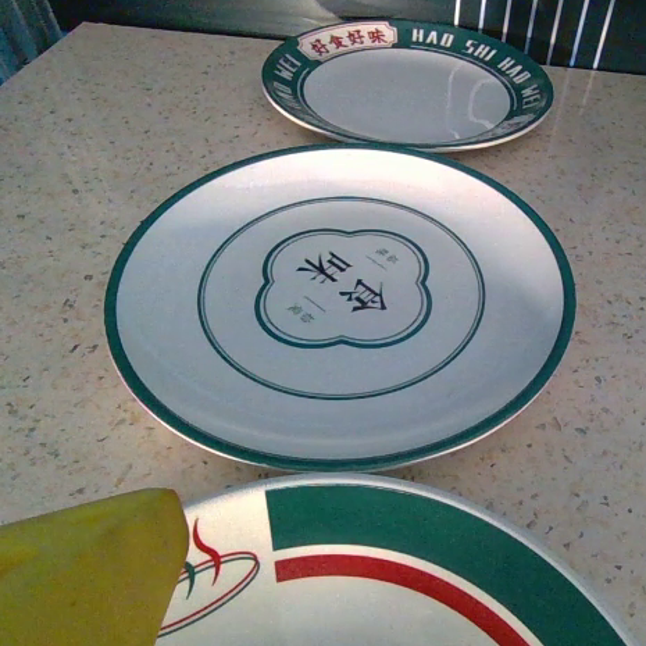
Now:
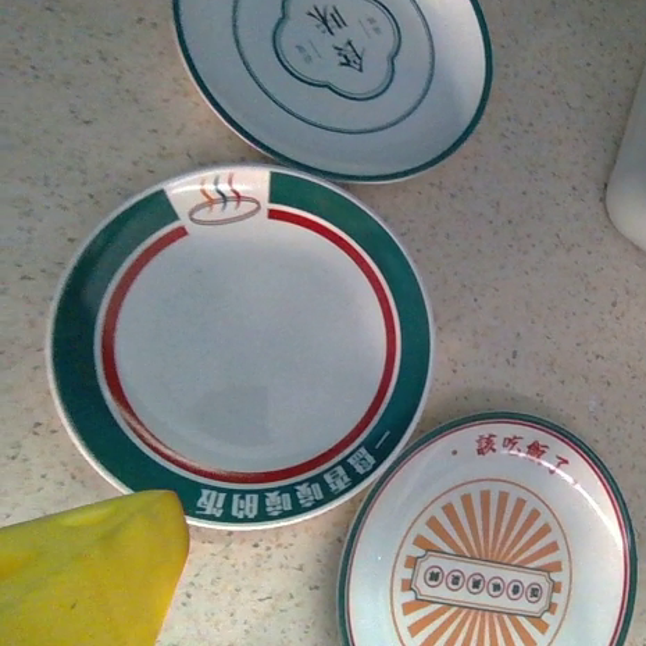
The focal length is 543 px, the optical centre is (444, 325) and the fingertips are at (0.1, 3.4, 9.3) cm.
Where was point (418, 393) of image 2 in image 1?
out of view
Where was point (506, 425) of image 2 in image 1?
out of view
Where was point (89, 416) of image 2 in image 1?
out of view
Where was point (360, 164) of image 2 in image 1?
[417, 430]
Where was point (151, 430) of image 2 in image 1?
out of view
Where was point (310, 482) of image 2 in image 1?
out of view
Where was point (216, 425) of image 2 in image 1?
out of view
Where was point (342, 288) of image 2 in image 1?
out of view
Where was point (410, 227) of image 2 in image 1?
[536, 507]
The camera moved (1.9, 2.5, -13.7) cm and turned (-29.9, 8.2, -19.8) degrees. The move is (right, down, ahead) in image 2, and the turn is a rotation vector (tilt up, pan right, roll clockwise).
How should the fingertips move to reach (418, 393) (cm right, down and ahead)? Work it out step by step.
In image 1: out of view, so can't triangulate
Depth by eye ≈ 29.2 cm
Right of the camera = (x - centre x) × depth / focal length = (418 - 444) × 29.2 / 543 = -1.4 cm
Down from the camera = (y - centre y) × depth / focal length = (393 - 325) × 29.2 / 543 = 3.7 cm
Offset = (right, down, depth) - fingertips = (-1.4, 3.7, 29.2) - (0.1, 3.4, 9.3) = (-1.5, 0.3, 19.9) cm
Between the fingers? no
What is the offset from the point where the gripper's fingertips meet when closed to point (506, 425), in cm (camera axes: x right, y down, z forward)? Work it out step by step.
In image 1: out of view, so can't triangulate
Depth by eye ≈ 31.6 cm
Right of the camera = (x - centre x) × depth / focal length = (506 - 444) × 31.6 / 543 = 3.6 cm
Down from the camera = (y - centre y) × depth / focal length = (425 - 325) × 31.6 / 543 = 5.8 cm
Offset = (right, down, depth) - fingertips = (3.6, 5.8, 31.6) - (0.1, 3.4, 9.3) = (3.5, 2.4, 22.3) cm
Between the fingers? no
